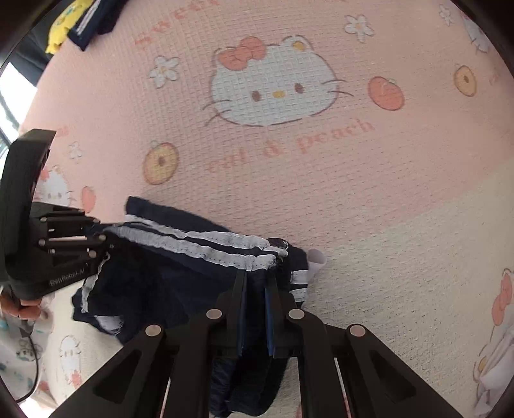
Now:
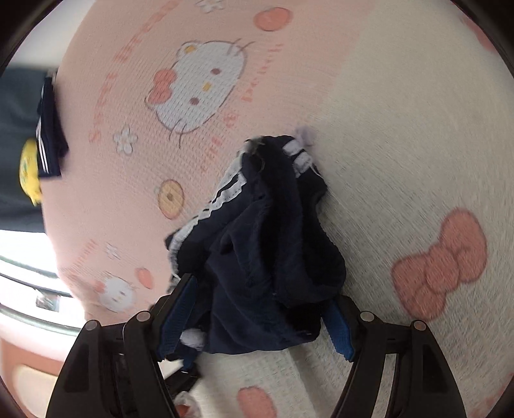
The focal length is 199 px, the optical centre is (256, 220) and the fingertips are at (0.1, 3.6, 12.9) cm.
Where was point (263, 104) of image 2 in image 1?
[311, 172]
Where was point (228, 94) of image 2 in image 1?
[289, 121]
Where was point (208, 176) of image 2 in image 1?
[210, 180]
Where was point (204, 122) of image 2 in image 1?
[246, 124]
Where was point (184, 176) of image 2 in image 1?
[188, 156]
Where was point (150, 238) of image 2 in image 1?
[117, 176]
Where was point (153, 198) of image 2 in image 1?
[145, 146]
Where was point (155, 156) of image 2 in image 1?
[177, 111]
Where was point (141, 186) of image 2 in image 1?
[142, 126]
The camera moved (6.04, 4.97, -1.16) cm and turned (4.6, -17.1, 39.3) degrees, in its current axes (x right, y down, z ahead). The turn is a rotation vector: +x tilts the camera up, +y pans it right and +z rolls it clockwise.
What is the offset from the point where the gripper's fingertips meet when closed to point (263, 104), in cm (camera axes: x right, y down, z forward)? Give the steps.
Match in image 1: (311, 172)
Lens distortion: large, but it mostly cancels out here
With the camera's turn undone = (311, 172) rotated by (-4.6, 17.1, -39.3) degrees = (332, 137)
Disparity in x = 332 - 263 = 69 px
Pixels from centre = 332 - 256 = 76 px
Depth = (focal length * move right - pixels from centre * move ahead) / disparity = (199 * 6.04 - 76 * (-1.16)) / 69 = (1201.96 - (-88.16)) / 69 = 1290.12 / 69 = 18.7 cm
Right of the camera ≈ 0.8 cm
Down from the camera ≈ -12.3 cm
Offset = (right, down, depth) - fingertips = (0.8, -12.3, 18.7) - (0.1, 3.6, 12.9) = (0.7, -15.9, 5.8) cm
If I closed now, would that point be between the fingertips? no
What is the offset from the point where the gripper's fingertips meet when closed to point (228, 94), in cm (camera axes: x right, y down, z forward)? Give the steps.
Match in image 1: (289, 121)
Lens distortion: large, but it mostly cancels out here
With the camera's turn undone = (289, 121) rotated by (-4.6, 17.1, -39.3) degrees = (279, 118)
Disparity in x = 279 - 228 = 51 px
Pixels from centre = 279 - 256 = 23 px
Depth = (focal length * move right - pixels from centre * move ahead) / disparity = (199 * 6.04 - 23 * (-1.16)) / 51 = (1201.96 - (-26.68)) / 51 = 1228.64 / 51 = 24.1 cm
Right of the camera ≈ -4.0 cm
Down from the camera ≈ -18.0 cm
Offset = (right, down, depth) - fingertips = (-4.0, -18.0, 24.1) - (0.1, 3.6, 12.9) = (-4.1, -21.6, 11.2) cm
If I closed now, would that point be between the fingertips? no
